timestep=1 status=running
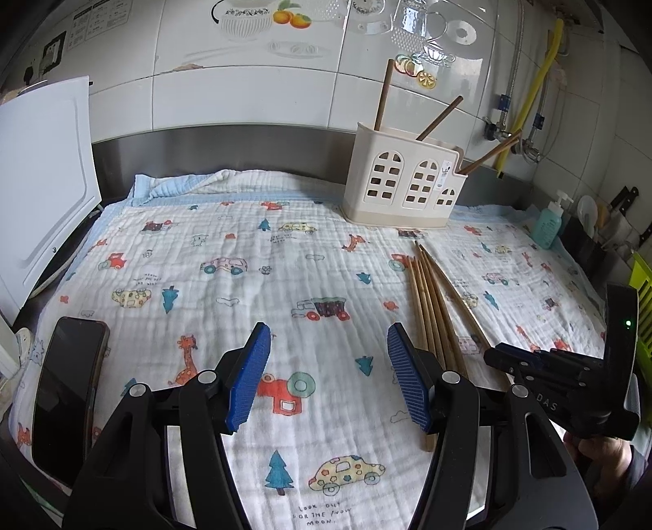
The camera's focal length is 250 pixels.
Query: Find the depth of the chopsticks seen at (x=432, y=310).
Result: Approx. 24.8 cm
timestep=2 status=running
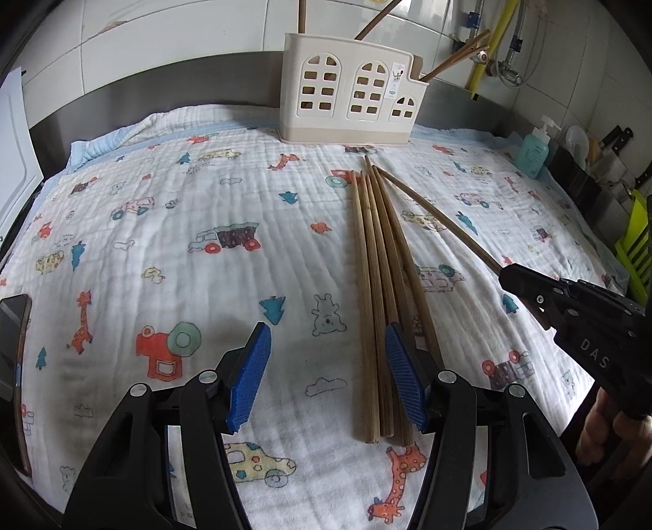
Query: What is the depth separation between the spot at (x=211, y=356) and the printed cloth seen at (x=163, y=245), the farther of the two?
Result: Approx. 4.1 cm
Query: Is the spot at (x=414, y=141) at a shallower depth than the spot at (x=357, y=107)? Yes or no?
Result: No
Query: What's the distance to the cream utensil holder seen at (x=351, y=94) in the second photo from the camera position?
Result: Approx. 24.8 cm
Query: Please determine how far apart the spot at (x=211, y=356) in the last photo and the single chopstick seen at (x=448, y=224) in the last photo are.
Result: Approx. 20.6 cm
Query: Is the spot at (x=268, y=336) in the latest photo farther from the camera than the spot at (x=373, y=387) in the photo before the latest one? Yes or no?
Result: No
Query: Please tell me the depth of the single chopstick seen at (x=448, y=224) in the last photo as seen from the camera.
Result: Approx. 20.2 cm
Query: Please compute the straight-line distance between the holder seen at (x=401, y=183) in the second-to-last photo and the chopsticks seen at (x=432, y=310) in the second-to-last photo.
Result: Approx. 18.4 cm
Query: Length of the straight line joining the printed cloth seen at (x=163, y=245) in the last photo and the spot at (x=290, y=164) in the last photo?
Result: Approx. 15.4 cm
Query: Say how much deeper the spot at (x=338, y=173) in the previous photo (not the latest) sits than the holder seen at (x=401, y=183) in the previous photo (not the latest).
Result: Approx. 11.2 cm
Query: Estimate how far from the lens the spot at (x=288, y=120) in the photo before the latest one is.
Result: Approx. 38.7 cm
